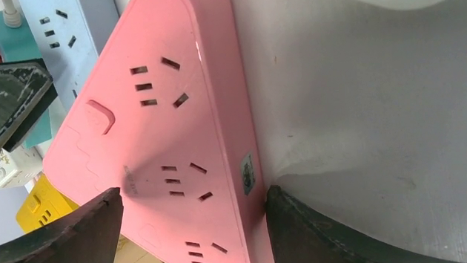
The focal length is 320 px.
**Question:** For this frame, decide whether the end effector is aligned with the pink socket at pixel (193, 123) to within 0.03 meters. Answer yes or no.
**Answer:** no

